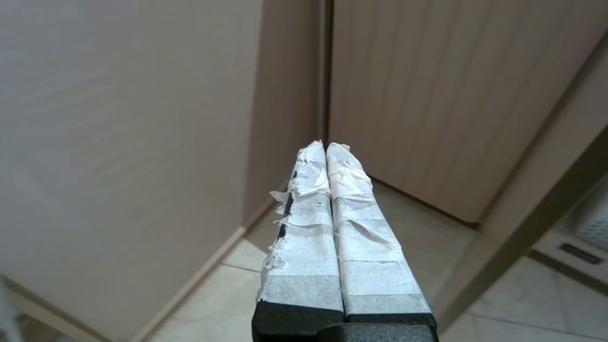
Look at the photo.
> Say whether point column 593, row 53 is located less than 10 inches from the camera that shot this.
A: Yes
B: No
B: No
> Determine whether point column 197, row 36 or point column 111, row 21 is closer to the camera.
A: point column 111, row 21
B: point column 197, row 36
A: point column 111, row 21
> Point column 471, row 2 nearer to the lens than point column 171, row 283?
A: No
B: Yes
B: Yes
